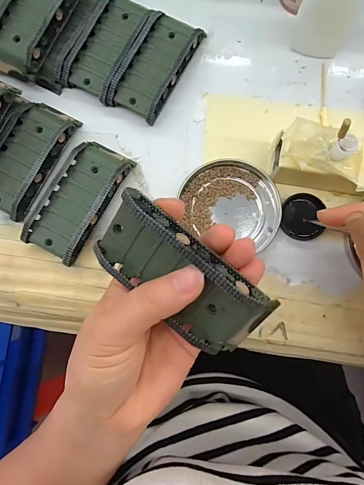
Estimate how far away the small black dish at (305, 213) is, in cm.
23.7
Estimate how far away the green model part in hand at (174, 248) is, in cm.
16.3
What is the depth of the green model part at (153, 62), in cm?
25.6
